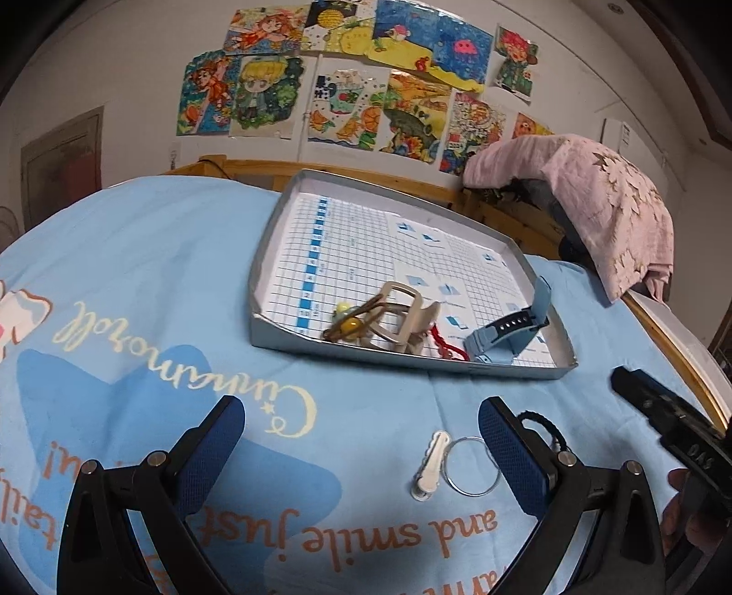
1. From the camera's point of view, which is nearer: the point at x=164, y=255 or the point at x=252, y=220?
point at x=164, y=255
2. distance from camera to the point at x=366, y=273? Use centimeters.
27.8
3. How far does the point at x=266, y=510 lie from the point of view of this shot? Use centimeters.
11.2
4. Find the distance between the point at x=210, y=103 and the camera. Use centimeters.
73.2
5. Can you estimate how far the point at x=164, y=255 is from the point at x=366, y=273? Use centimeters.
19.2
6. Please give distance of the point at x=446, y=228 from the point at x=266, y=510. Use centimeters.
41.0
